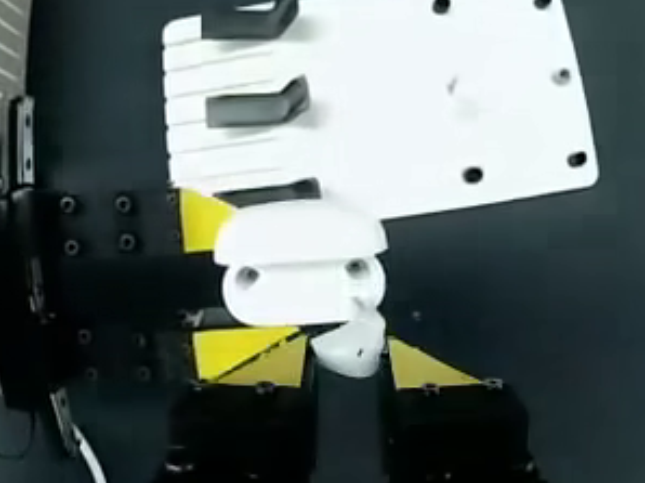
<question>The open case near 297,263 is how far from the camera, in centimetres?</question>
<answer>13.9</answer>
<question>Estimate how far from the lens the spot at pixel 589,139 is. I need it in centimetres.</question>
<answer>28.2</answer>
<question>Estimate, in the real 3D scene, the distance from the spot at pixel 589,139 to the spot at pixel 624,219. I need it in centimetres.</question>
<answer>6.9</answer>
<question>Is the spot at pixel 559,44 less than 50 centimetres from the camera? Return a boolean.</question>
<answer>True</answer>
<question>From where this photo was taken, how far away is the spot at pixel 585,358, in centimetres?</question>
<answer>30.3</answer>
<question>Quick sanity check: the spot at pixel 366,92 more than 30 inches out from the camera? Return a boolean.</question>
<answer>False</answer>
